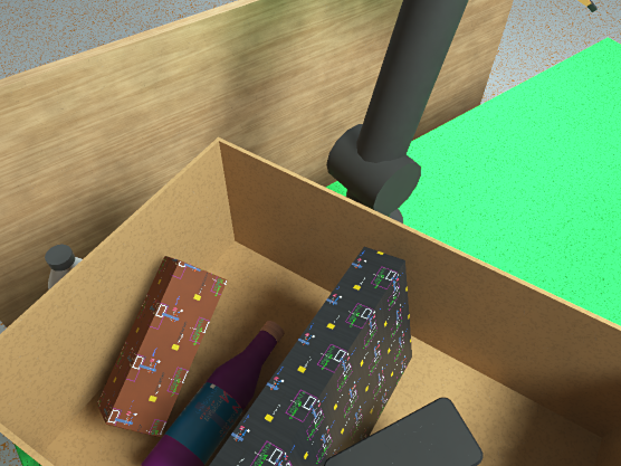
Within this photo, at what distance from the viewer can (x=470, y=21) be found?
55.11 inches

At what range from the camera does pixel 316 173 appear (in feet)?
4.710

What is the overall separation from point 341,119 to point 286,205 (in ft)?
2.201

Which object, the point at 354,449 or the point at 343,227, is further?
the point at 343,227

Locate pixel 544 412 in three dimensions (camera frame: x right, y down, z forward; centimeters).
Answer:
(31.0, 23.8, 71.4)

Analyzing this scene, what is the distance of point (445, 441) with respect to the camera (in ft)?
1.833

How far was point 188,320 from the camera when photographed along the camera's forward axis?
2.151ft

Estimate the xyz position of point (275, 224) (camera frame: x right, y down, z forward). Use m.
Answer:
(-0.050, -0.013, 0.777)

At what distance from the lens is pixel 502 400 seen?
2.374ft

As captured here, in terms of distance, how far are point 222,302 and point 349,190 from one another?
25.0 centimetres

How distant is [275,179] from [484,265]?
28.0 centimetres

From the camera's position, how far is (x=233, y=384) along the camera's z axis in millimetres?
674

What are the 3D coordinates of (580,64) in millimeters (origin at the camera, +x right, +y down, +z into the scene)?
(610, -381, 1204)

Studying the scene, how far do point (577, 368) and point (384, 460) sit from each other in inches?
10.05

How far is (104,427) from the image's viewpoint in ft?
2.293

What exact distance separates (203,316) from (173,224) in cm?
12.9

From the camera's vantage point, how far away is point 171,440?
632 millimetres

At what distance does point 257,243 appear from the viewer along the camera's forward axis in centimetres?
84.5

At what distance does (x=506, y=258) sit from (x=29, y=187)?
811 mm
